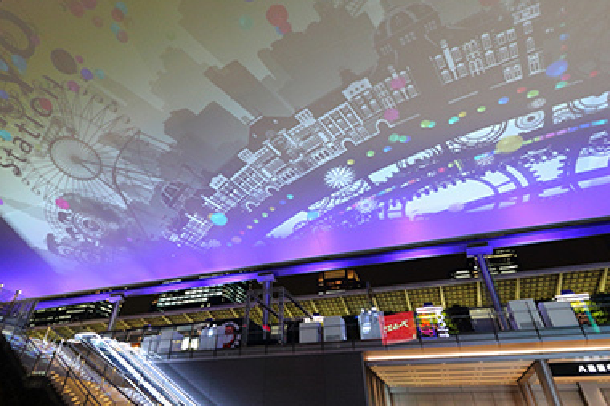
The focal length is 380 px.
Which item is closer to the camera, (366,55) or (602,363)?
(366,55)

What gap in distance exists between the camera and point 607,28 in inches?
268

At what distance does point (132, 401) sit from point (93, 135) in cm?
612

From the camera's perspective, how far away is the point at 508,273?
16.8 metres

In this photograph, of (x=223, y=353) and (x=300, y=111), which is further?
(x=223, y=353)

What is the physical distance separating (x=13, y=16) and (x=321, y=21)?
5.80 metres

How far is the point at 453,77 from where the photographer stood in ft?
25.1

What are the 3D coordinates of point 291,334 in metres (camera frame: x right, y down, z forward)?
(-0.51, 4.09, 12.08)

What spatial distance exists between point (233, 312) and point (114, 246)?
9.17m

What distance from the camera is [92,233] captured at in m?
12.4

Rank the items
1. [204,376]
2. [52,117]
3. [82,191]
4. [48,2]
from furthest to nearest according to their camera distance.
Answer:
[204,376] > [82,191] > [52,117] > [48,2]

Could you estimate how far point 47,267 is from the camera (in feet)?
49.0

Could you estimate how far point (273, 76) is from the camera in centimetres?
753

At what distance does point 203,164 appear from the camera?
31.0ft

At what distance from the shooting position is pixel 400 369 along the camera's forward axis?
12.5m

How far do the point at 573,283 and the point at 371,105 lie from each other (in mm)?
14752

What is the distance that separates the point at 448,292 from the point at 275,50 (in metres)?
15.2

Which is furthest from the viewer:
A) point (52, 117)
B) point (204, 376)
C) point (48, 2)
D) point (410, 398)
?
point (410, 398)

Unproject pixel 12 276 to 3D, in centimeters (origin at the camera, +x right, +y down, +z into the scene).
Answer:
(-1322, 330, 1639)

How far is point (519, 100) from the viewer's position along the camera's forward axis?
8.12 m

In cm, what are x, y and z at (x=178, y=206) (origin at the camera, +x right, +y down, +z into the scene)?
(-374, 8, 1089)

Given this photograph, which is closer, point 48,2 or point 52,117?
point 48,2

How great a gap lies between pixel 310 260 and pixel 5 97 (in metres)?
10.7
